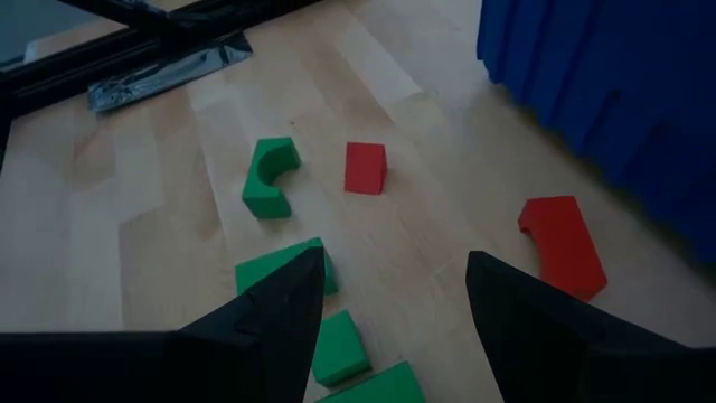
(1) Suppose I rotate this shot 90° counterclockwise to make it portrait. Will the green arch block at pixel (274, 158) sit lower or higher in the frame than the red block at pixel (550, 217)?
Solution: lower
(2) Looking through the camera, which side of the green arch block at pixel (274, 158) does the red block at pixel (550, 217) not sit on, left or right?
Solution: left
